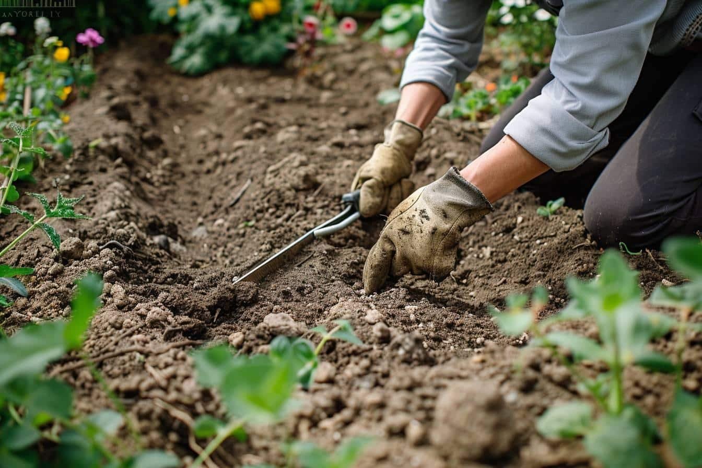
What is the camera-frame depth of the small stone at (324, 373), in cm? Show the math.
Opposite edges: (314, 372), (336, 372)
True size parallel to the image plane ≈ 4.6 cm
Apparent size = 336 − 314 = 22 px
Focal length ≈ 560 px
Depth = focal length × true size / apparent size = 560 × 4.6 / 22 = 117.1 cm
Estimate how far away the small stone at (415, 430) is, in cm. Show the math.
Opposite edges: (415, 419), (415, 445)
True size parallel to the image plane ≈ 4.4 cm
Apparent size = 445 − 419 = 26 px
Depth = focal length × true size / apparent size = 560 × 4.4 / 26 = 94.8 cm
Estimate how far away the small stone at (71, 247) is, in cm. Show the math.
Opposite edges: (59, 248), (84, 248)
True size parallel to the image plane ≈ 7.7 cm
Apparent size = 84 − 59 = 25 px
Depth = focal length × true size / apparent size = 560 × 7.7 / 25 = 172.5 cm
